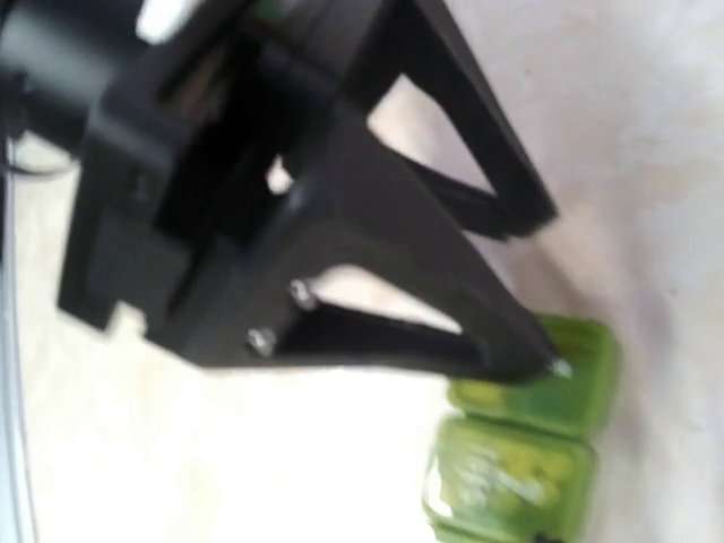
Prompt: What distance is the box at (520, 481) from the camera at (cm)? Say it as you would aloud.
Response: Thirteen centimetres

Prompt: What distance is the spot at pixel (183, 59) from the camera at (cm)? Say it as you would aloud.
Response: Eight centimetres

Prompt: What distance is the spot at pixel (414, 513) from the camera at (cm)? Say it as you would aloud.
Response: Seventeen centimetres

